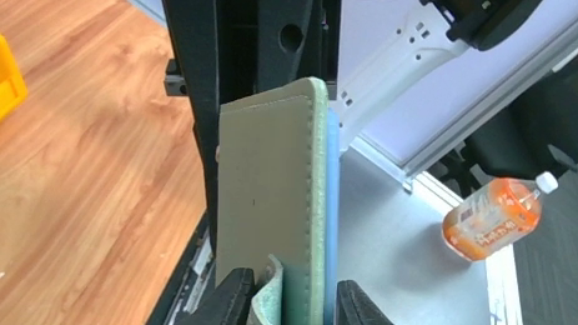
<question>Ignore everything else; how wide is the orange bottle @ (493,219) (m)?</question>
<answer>~0.109 metres</answer>
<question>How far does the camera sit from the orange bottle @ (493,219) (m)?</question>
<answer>~0.902 metres</answer>
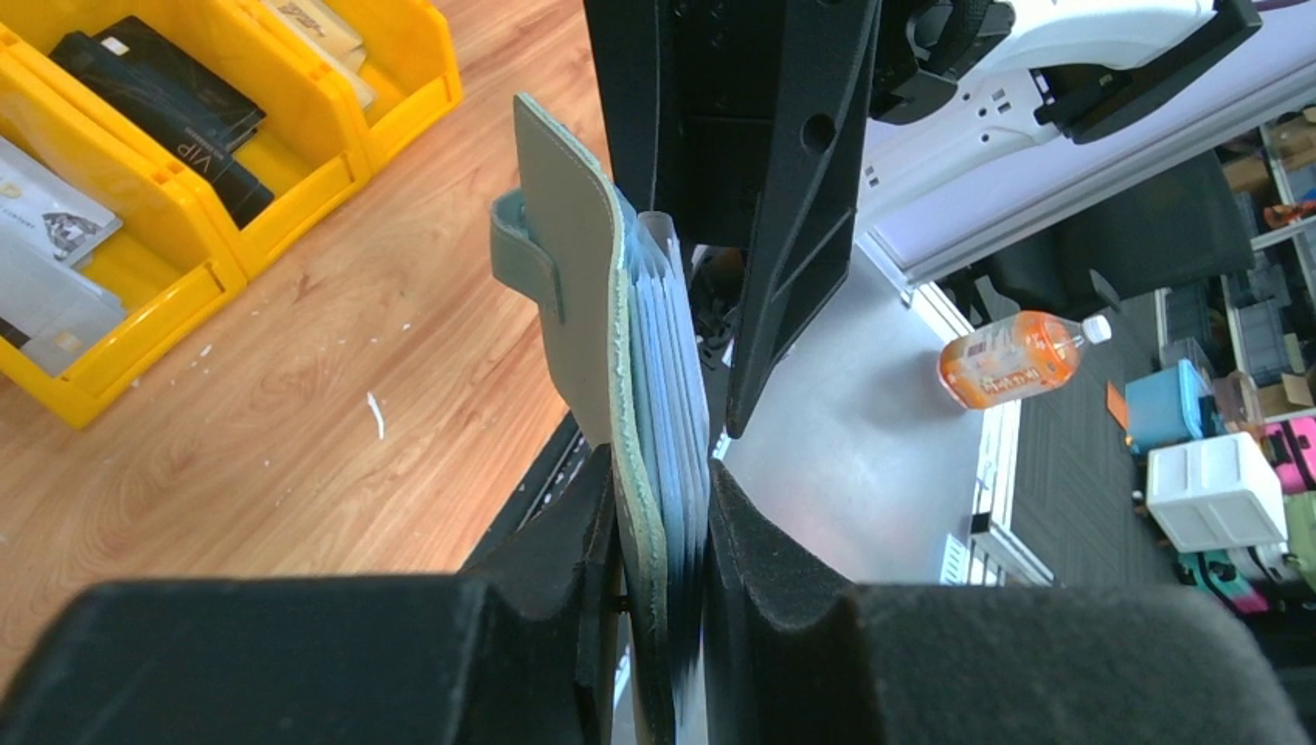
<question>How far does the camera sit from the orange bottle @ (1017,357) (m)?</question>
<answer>~0.847 metres</answer>
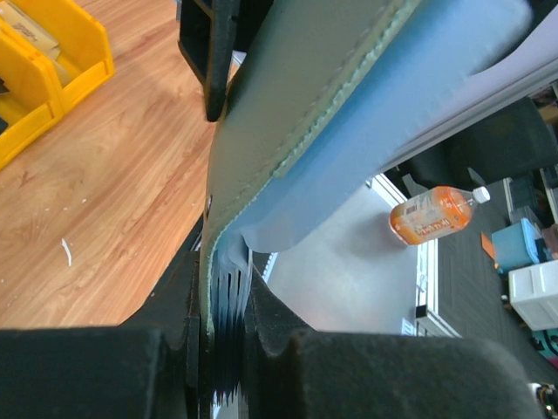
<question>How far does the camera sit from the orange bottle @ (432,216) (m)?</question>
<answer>~0.827 metres</answer>
